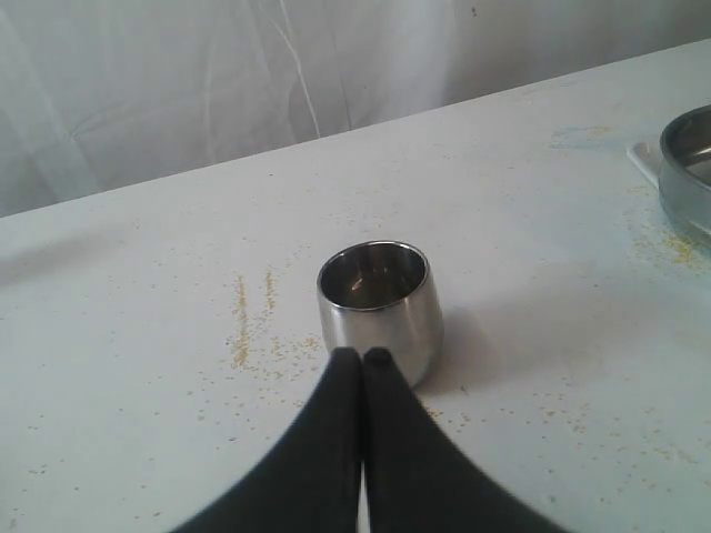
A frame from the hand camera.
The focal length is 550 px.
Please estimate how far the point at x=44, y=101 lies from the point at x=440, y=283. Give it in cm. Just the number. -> 59.6
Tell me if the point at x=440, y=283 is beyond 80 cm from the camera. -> Nope.
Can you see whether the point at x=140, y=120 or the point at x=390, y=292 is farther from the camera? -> point at x=140, y=120
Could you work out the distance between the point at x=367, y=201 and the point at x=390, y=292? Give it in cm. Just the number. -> 20.7
